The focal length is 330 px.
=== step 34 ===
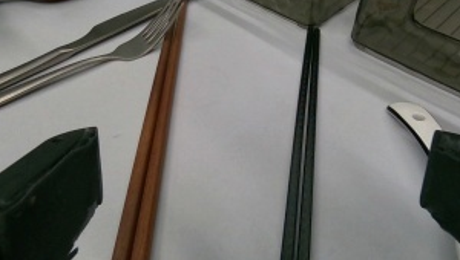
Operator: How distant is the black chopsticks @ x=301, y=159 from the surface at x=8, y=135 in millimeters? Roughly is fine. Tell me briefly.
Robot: My estimate is 174 millimeters.
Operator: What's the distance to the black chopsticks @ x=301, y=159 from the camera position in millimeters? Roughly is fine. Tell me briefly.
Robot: Roughly 172 millimeters.
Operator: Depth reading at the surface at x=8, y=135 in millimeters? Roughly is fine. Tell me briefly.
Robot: Close to 200 millimeters.
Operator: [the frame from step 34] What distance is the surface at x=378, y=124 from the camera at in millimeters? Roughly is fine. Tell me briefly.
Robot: 184 millimeters from the camera.
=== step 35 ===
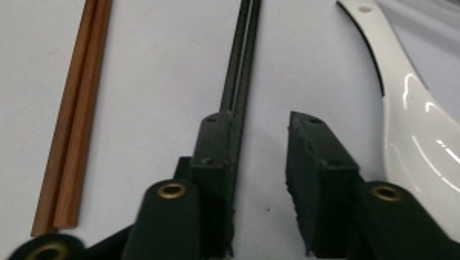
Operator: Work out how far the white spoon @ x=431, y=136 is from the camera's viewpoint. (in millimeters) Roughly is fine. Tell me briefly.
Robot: It's roughly 133 millimeters from the lens.
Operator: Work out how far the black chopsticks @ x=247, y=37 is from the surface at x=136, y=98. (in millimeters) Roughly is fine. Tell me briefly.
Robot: Somewhere around 63 millimeters.
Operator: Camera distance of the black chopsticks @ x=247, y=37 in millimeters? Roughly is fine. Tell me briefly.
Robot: Around 167 millimeters.
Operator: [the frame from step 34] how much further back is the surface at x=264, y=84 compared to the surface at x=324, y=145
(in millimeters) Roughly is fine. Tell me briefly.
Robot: Roughly 33 millimeters.
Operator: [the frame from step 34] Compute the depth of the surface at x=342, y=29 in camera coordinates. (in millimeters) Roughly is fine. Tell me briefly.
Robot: The camera is 240 millimeters from the surface at x=342, y=29.
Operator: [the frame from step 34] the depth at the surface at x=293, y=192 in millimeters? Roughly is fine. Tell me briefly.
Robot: I'd say 160 millimeters.
